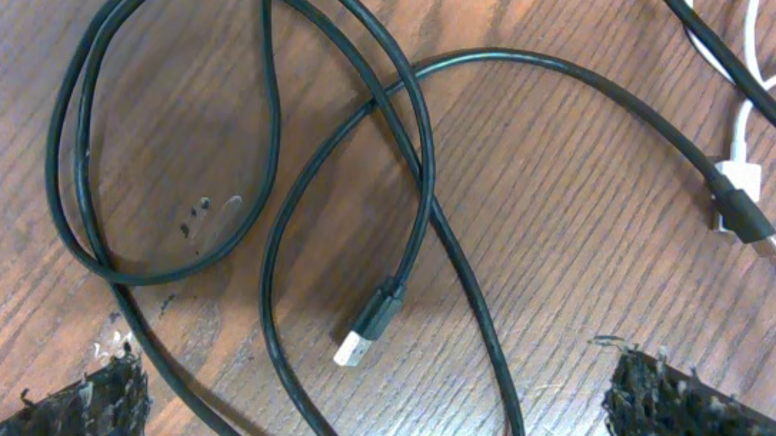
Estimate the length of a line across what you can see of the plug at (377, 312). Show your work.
True size ≈ 3.4 cm
Endpoints: (342, 365), (398, 284)
Apparent size = √((398 − 342)² + (365 − 284)²) = 98 px
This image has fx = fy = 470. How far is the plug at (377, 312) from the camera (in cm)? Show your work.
Depth = focal length × true size / apparent size = 470 × 3.4 / 98 = 16.3 cm
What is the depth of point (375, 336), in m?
0.163
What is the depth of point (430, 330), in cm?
17.0
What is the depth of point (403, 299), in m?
0.171
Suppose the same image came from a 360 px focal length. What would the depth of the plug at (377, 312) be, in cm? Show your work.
Depth = focal length × true size / apparent size = 360 × 3.4 / 98 = 12.5 cm
